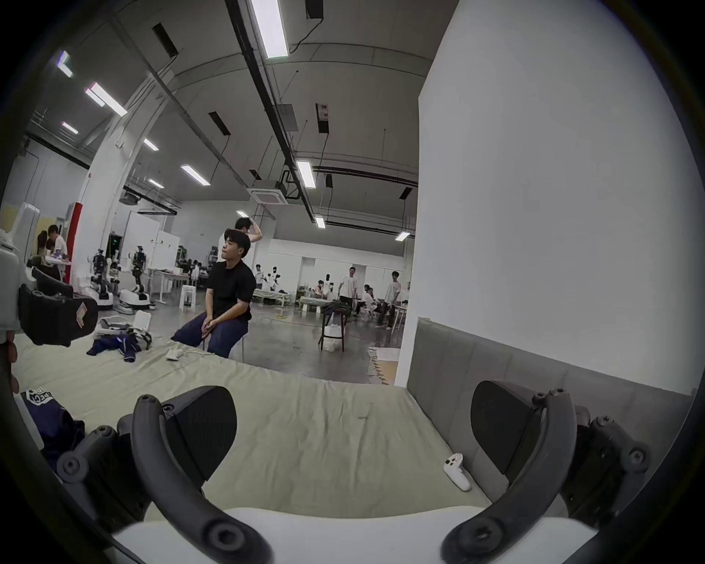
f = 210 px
The spot at (462, 258) and the spot at (383, 364): which is further from the camera?
=> The spot at (383, 364)
The spot at (310, 112) and the spot at (248, 344): which is further from the camera?
=> The spot at (310, 112)
The spot at (393, 360) and the spot at (230, 264): which is further from the camera?
=> The spot at (393, 360)
From this vantage point, how far off is the spot at (452, 400) (cm)?
=> ~57 cm
I'd like to know the distance between the spot at (383, 364) and the spot at (310, 112). Give it in cm.
=> ~596 cm
What's the length of the vector from the spot at (462, 258) to the spot at (230, 264) (cm)?
=> ~159 cm
